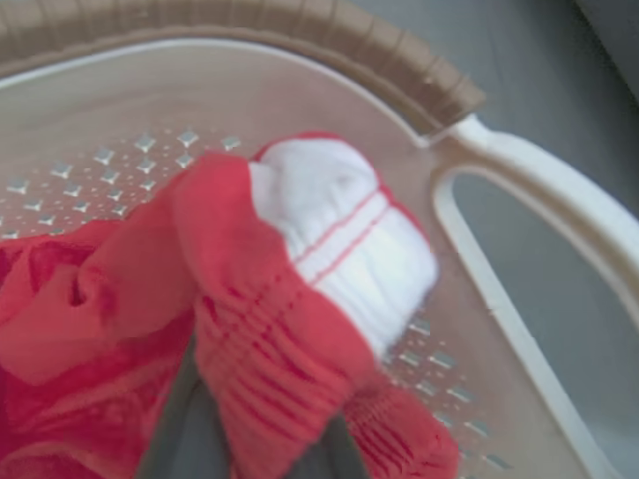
1. hey which is further back, the surface at 212,61 or the surface at 299,470
The surface at 212,61.
2. Estimate, in the real 3D scene, the distance from the surface at 299,470 to the surface at 599,176. In inches, please.
14.8 inches.
3. From the camera, how far is the surface at 413,117, in inches?
4.0 inches.
4. How far do you reckon the surface at 413,117 is from the surface at 70,158, in inches?
3.7 inches.
5. Determine the distance from the surface at 212,61 to the surface at 632,180. In inches, please.
14.5 inches.
6. camera to the surface at 632,180 longer than camera to the surface at 70,158? Write 1 for yes and 0 for no.
1
7. Quick one: depth of the surface at 599,176, in inches?
14.0 inches.
